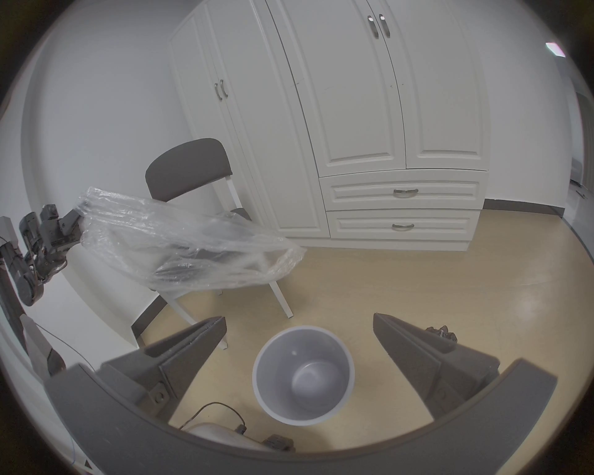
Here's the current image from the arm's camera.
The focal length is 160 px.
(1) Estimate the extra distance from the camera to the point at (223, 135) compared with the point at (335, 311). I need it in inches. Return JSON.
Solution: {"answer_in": 6.3}
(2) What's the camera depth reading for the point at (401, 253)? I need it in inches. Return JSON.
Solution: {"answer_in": 30.9}
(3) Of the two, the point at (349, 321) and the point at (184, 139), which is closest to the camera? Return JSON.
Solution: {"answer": "point at (349, 321)"}
